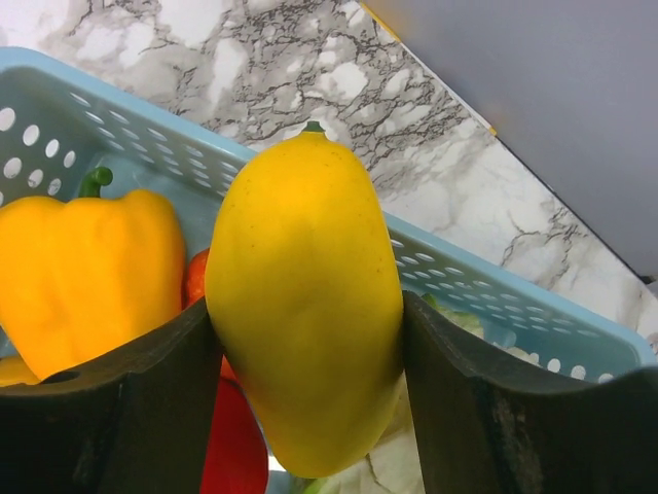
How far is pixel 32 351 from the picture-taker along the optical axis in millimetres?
148

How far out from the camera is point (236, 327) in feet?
0.377

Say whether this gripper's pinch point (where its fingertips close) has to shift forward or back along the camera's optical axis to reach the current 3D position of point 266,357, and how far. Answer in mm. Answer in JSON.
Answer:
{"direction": "back", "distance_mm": 33}

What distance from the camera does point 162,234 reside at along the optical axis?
0.521 ft

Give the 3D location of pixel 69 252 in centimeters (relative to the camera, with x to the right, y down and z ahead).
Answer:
(-9.3, 0.1, 14.2)

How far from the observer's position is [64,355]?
5.81 inches

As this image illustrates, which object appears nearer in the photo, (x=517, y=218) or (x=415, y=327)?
(x=415, y=327)

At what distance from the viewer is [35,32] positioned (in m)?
0.212

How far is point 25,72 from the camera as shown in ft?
0.442

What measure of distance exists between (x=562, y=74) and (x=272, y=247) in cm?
21.6

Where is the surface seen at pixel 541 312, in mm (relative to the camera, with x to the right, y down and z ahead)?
(96, 29, 184)

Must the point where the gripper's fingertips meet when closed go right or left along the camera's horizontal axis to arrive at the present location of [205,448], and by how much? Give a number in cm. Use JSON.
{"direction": "left", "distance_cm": 3.1}

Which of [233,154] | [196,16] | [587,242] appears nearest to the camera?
[233,154]

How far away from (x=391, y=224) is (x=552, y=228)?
16.9 cm

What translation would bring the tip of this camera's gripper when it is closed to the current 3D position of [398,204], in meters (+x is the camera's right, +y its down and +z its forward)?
(0.047, -0.047, 0.097)

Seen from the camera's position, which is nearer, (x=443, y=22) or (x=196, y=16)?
(x=196, y=16)

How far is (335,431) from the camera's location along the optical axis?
129 millimetres

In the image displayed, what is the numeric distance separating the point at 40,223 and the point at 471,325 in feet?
0.622

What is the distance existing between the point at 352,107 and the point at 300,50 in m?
0.045

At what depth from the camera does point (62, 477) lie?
60 mm

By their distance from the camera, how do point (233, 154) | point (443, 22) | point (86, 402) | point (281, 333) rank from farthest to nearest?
point (443, 22), point (233, 154), point (281, 333), point (86, 402)

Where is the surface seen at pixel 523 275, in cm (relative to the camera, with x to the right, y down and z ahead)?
(12.5, 1.7, 26.1)

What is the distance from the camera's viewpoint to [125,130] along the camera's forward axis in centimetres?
16.2

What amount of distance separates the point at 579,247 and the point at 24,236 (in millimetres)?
307

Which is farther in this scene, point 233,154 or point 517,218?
point 517,218

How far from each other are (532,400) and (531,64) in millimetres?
242

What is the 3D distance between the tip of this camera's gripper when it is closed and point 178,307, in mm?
62
